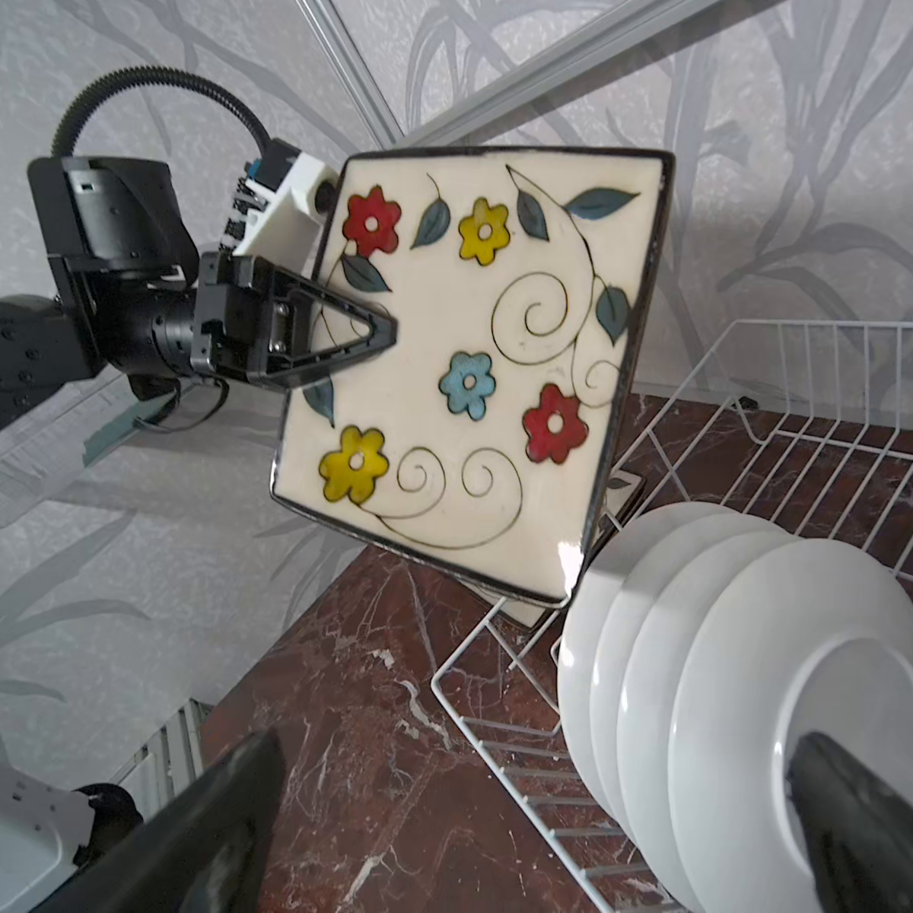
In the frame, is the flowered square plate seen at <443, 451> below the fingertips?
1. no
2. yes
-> 1
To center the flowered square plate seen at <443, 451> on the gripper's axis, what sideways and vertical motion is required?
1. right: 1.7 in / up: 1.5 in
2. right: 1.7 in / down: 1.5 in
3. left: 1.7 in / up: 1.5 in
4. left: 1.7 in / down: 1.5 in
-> 4
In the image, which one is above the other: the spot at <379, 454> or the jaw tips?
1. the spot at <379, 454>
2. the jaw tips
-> 1
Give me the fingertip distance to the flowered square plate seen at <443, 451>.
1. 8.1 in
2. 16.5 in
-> 1
